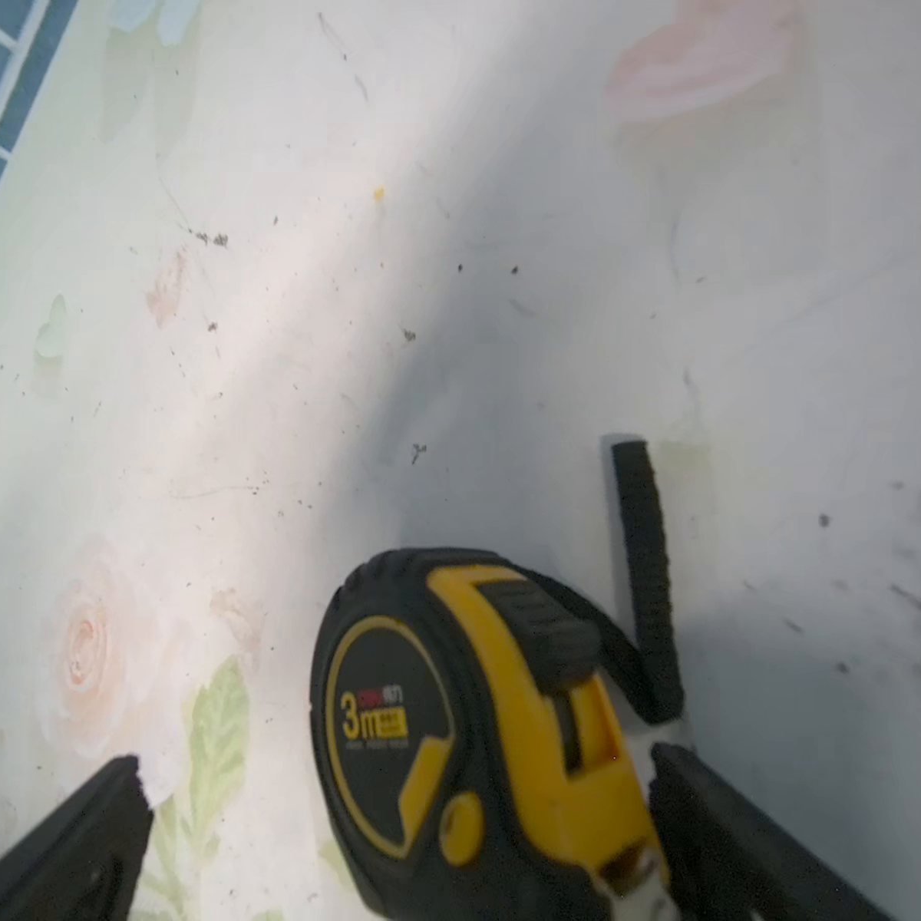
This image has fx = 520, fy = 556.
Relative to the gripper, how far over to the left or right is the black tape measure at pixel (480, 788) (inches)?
0.6 to the right

